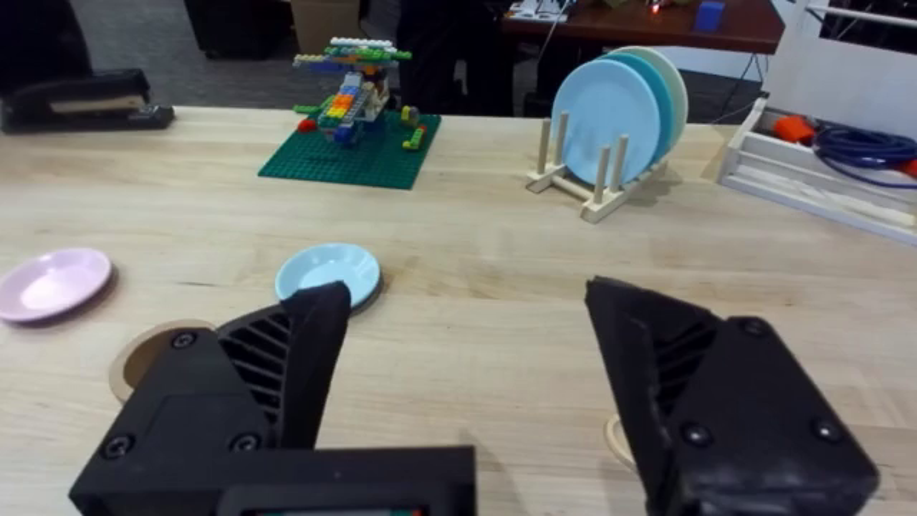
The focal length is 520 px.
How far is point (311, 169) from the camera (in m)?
0.539
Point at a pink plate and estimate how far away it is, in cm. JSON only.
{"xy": [62, 277], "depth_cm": 41.0}
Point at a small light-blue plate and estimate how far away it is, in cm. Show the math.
Position in the image: (323, 264)
Opposite edges: (281, 267), (380, 279)
Size in the image = √((380 - 281)² + (279 - 267)²) = 100 px
Physical size ≈ 8.1 cm
Distance from the camera = focal length · physical size / size in the image = 520 · 8.1 / 100 = 42.1 cm
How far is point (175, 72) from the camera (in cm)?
256.7
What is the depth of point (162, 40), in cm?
290.5
